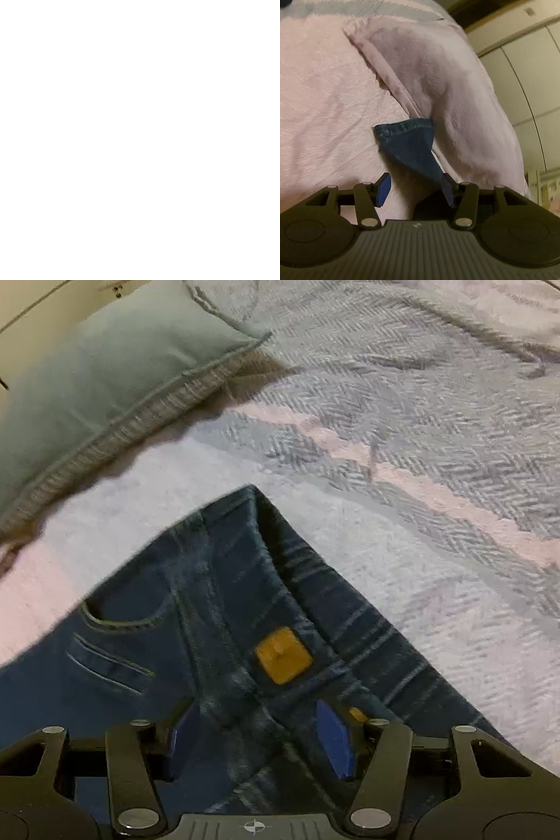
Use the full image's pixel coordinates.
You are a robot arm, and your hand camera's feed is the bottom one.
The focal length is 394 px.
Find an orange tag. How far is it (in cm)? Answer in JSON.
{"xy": [282, 655], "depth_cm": 22.2}
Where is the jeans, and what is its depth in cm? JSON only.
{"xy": [213, 635], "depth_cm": 25.0}
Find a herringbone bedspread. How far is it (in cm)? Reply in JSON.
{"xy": [441, 482], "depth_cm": 24.2}
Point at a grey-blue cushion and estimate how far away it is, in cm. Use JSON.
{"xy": [113, 402], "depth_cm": 33.9}
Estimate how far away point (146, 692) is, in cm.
25.4
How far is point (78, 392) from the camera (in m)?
0.336
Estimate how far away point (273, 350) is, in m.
0.385
